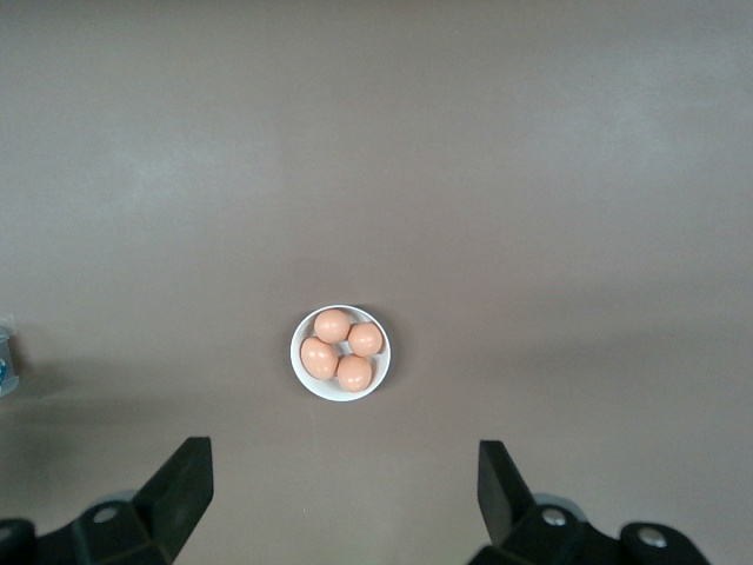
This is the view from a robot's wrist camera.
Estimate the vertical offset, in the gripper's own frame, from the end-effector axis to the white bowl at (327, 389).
4.4 in down
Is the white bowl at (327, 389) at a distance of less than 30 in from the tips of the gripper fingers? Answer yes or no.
yes
